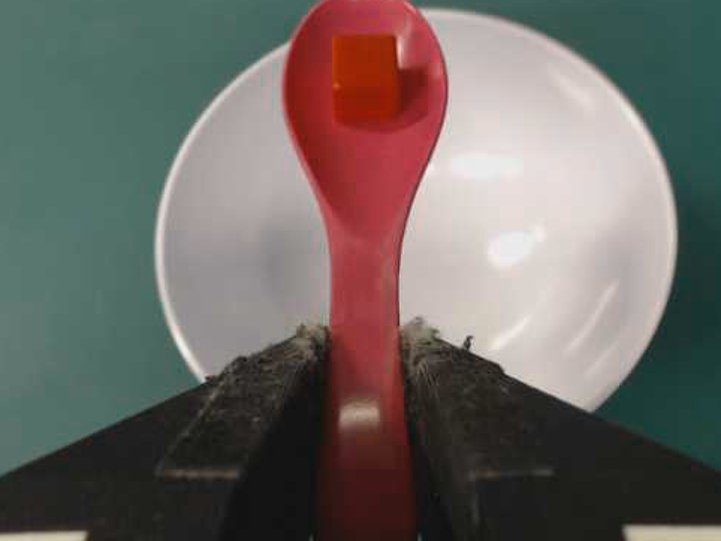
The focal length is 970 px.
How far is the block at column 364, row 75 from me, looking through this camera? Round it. Measured from the camera, the block at column 364, row 75 is 7in away.
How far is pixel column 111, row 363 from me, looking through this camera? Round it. Measured from the camera, pixel column 111, row 363 is 14in away.
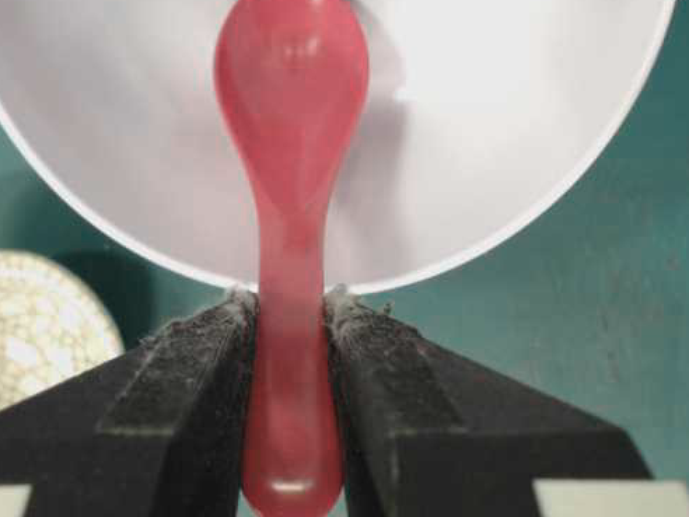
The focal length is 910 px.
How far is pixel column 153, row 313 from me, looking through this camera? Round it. Measured from the camera, pixel column 153, row 313 is 11in away.
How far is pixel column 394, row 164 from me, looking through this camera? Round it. Measured from the camera, pixel column 394, row 164 is 9in away.
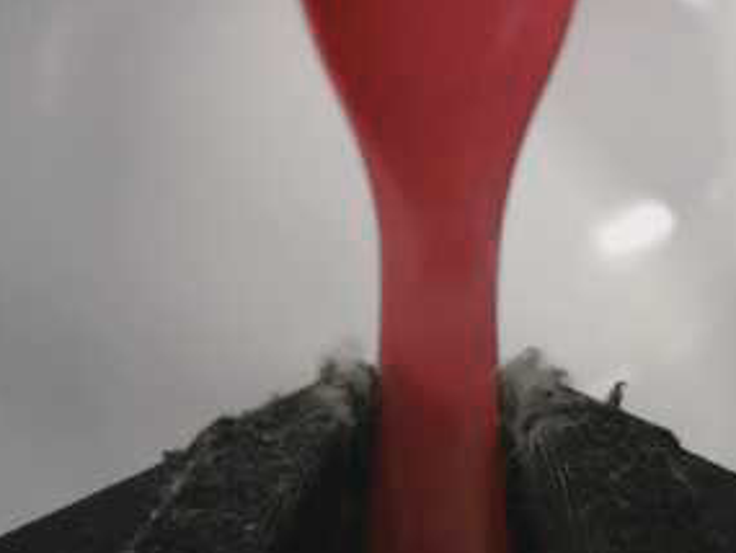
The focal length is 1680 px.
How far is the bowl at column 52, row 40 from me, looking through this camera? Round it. Measured from the camera, the bowl at column 52, row 40 is 10in away.
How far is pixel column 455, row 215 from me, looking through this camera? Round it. Measured from the camera, pixel column 455, row 215 is 7in away.
